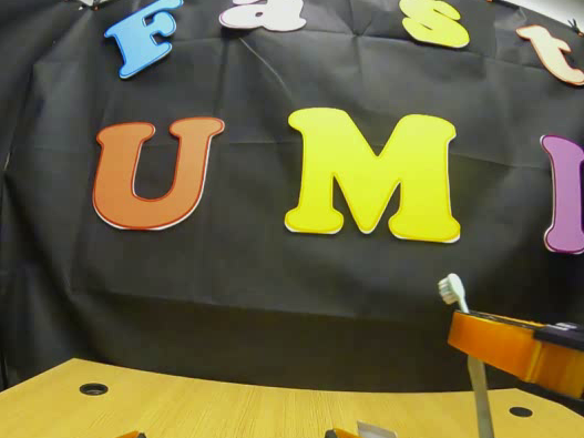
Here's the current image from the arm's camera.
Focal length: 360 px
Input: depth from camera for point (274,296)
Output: 0.644 m
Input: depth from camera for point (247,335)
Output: 0.630 m
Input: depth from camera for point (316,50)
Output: 0.752 m
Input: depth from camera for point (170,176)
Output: 0.701 m
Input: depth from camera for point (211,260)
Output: 0.660 m
